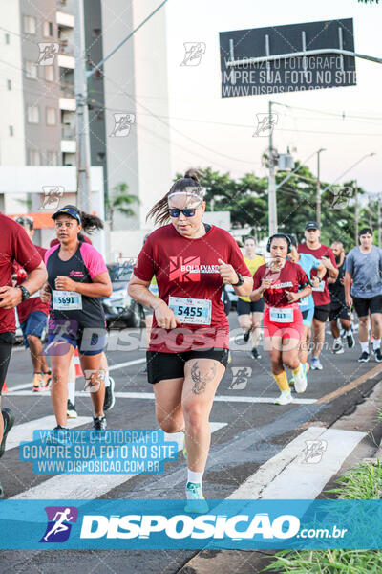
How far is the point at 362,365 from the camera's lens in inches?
442

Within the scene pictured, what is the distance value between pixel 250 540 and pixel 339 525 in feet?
1.60

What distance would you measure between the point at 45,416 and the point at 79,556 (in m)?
3.95

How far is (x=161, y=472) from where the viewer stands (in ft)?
18.0

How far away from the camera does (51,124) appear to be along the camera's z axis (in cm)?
5719

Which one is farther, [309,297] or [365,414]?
[309,297]

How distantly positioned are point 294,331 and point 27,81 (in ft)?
170

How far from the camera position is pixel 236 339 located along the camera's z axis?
17000 millimetres

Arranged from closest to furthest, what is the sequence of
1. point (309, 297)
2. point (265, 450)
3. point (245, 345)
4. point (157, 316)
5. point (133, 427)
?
point (157, 316) < point (265, 450) < point (133, 427) < point (309, 297) < point (245, 345)

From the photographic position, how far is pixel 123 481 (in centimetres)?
526

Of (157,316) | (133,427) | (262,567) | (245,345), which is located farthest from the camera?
(245,345)

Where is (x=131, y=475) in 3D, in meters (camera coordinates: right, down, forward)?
(-0.43, 1.37, 5.43)

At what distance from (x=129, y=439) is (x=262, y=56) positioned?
217 inches

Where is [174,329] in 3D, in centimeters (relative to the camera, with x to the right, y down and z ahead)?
(-10, 26, 464)

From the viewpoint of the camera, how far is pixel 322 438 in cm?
628

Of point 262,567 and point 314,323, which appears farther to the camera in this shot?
point 314,323

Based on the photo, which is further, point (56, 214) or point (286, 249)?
point (286, 249)

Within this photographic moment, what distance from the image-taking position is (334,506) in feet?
13.8

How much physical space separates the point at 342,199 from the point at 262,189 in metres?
49.7

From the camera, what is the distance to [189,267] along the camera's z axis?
4598 millimetres

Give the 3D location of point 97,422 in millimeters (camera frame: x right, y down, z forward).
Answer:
(-851, 1235, 6809)

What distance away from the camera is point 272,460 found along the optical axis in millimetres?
5598

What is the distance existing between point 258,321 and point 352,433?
22.0ft
